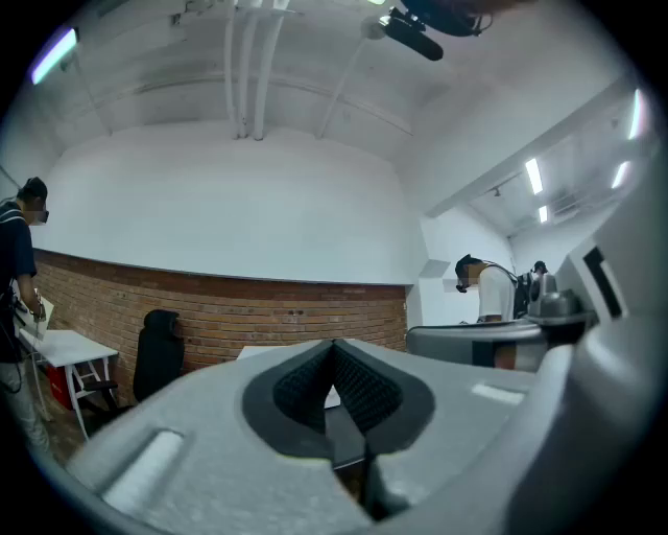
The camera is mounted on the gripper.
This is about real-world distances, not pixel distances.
Q1. Please estimate how far the point at (460, 214) lies from the point at (371, 179). No need to be exact.
A1. roughly 2.0 meters

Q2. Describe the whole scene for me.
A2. A pale gripper with dark fingers fills the foreground of an indoor room with white upper walls and brickwork below. A person stands by a white table on the left, and more people are over on the right. Pipes and bright tube lights run along the ceiling.

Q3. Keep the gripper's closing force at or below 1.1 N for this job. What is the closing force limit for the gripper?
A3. 1.1 N

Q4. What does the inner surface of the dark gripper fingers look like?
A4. It has a fine, raised, grid-like texture.

Q5. What distance separates the brick wall at (261, 308) from the camera? No need to be exact.
A5. roughly 1.1 meters

Q6. Please estimate how far the point at (419, 142) lies from the brick wall at (261, 308). No need to be exact.
A6. roughly 2.5 meters

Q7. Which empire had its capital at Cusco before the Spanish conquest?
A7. The Inca Empire had its capital at Cusco.

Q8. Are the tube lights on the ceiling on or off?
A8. Switched on

Q9. Quick one: depth of the point at (351, 146)? No need to be exact.
A9. roughly 1.7 meters

